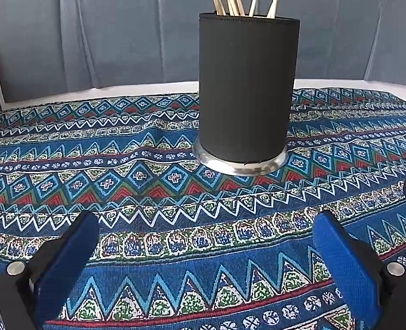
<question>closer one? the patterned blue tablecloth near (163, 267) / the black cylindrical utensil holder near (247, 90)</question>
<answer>patterned blue tablecloth</answer>
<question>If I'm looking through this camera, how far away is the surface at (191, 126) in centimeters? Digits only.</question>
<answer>37.7</answer>
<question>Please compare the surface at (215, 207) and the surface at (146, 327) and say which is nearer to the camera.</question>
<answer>surface at (146, 327)</answer>
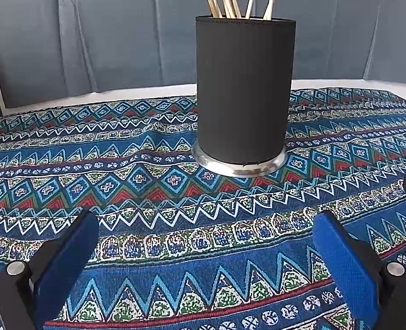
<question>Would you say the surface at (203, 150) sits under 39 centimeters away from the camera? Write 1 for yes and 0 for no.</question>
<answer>1</answer>
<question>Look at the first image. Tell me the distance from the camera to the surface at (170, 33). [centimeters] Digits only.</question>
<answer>47.1</answer>
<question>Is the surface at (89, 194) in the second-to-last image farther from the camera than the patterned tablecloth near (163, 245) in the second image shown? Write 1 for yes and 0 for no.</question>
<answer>1</answer>
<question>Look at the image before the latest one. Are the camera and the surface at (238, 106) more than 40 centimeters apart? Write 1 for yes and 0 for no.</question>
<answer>0</answer>
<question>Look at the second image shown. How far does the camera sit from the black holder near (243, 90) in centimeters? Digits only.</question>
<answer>24.2</answer>
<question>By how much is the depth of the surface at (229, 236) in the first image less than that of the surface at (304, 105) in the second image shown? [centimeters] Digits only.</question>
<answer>25.5</answer>
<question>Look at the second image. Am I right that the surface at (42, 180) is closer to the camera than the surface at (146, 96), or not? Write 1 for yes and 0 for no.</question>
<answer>1</answer>
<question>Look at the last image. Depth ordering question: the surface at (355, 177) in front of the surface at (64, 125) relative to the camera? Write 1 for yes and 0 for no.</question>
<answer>1</answer>
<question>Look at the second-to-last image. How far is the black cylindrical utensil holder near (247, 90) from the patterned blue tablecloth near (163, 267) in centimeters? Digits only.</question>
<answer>17.2</answer>
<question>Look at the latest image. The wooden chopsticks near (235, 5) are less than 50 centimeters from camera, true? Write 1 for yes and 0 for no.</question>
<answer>1</answer>
